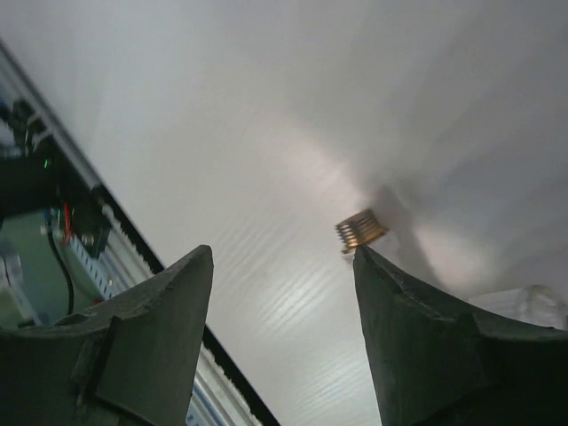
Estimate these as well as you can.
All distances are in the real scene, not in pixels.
The vector from the spot at column 114, row 284 to the spot at column 406, row 144 has a length of 35.6 cm.
The vector from the spot at column 297, row 134 to the spot at column 319, row 287 has a length of 9.3 cm.
The vector from the spot at column 256, row 35 to the spot at column 214, row 306 has a length of 20.6 cm.
